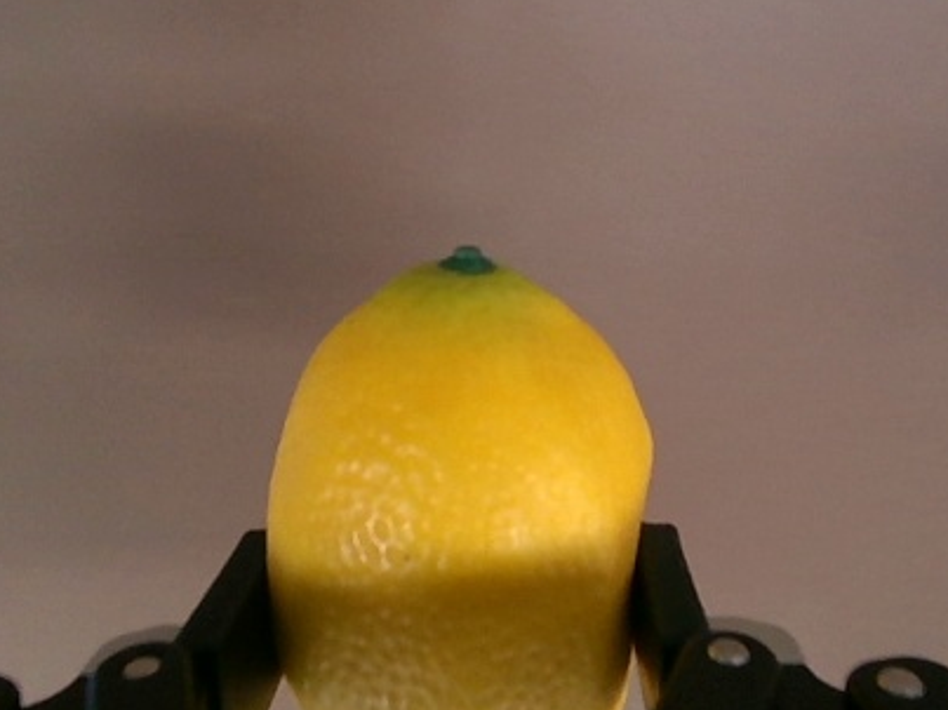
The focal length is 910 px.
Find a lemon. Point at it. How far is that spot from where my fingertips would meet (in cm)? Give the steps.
Where the fingertips would meet: pixel (458, 565), depth ≈ 16.4 cm
Lemon: pixel (457, 494), depth ≈ 11.9 cm
Forward = object depth − fingertip depth = 11.9 − 16.4 = -4.5 cm
Right of the fingertips ≈ 0.3 cm
Down from the fingertips ≈ -2.6 cm
Total distance = √(forward² + right² + down²) = √((-4.5)² + 0.3² + (-2.6)²) = 5.2 cm
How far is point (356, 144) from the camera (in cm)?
37.7
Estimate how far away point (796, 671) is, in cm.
11.6
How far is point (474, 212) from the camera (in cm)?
38.9
